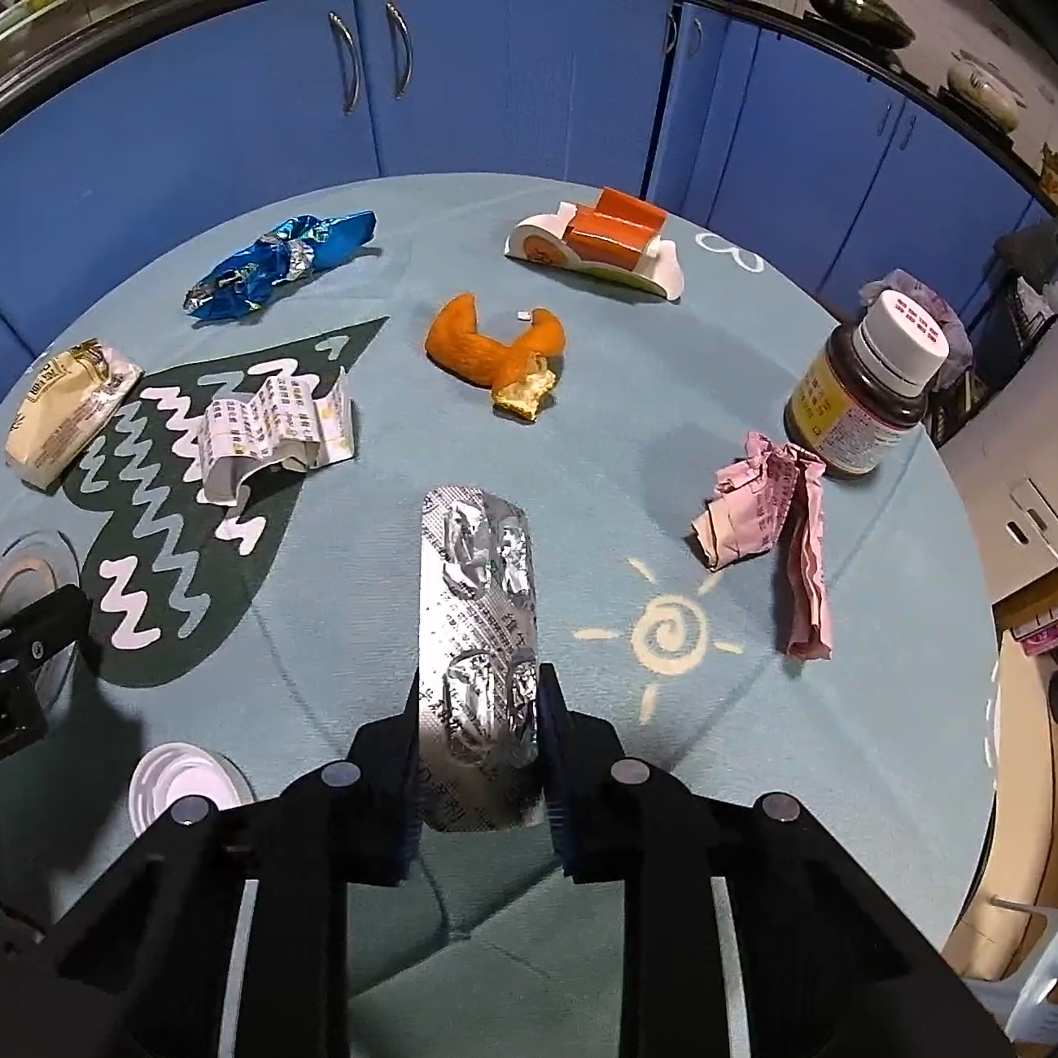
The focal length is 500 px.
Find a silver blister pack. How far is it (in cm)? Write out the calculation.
Position in the image: (477, 587)
Opposite edges: (417, 660), (537, 656)
Size in pixels = sqrt((537 - 417)^2 + (660 - 656)^2) = 120 px
Actual size: about 2.6 cm
Distance from the camera = focal length * actual size / size in pixels = 500 * 2.6 / 120 = 10.8 cm
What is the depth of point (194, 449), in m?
0.164
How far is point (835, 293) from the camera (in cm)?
99.1
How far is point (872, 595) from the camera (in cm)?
13.5
